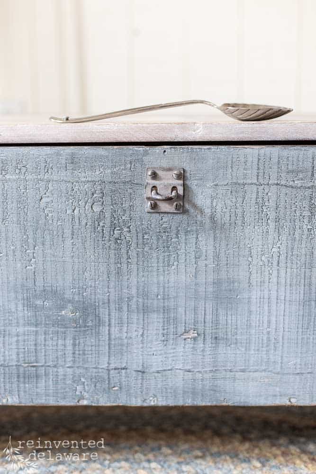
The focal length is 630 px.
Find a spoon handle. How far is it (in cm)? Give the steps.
Location: (127, 111)
Endpoints: (50, 120), (214, 104)
Apparent span = √((214 - 50)² + (120 - 104)²) = 165 px
Real span ≈ 14.1 cm
Depth = focal length · real span / apparent span = 630 · 14.1 / 165 = 53.8 cm
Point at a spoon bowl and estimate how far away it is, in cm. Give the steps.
Location: (253, 112)
Endpoints: (217, 107), (291, 111)
Apparent span = √((291 - 217)² + (111 - 107)²) = 74 px
Real span ≈ 6.2 cm
Depth = focal length · real span / apparent span = 630 · 6.2 / 74 = 52.8 cm
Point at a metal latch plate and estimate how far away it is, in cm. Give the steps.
Location: (164, 189)
Endpoints: (164, 168), (164, 212)
Apparent span = 212 - 168 = 44 px
Real span ≈ 3.7 cm
Depth = focal length · real span / apparent span = 630 · 3.7 / 44 = 53.0 cm
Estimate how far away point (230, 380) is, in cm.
55.4
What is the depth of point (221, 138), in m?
0.516
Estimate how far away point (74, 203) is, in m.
0.531
